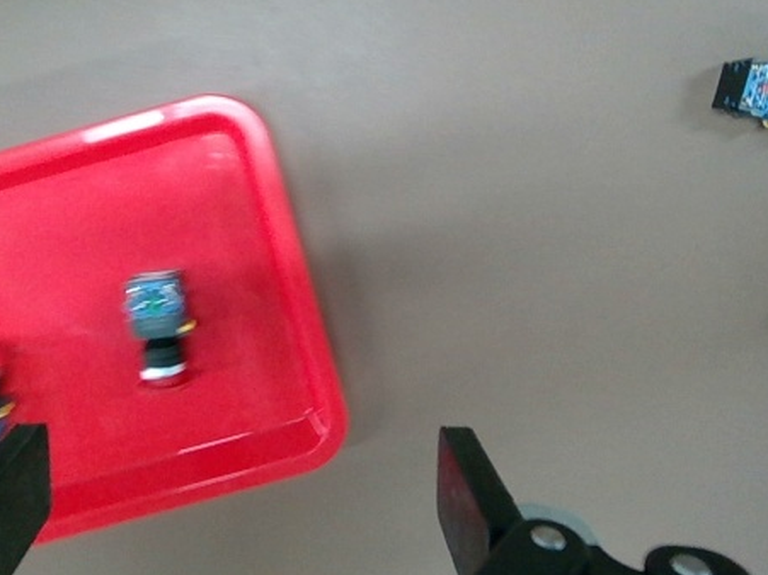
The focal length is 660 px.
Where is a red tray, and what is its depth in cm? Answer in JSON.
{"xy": [16, 244], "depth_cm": 45.2}
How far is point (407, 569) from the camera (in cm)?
49.0
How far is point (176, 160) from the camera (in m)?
0.447
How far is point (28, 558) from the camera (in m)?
0.482
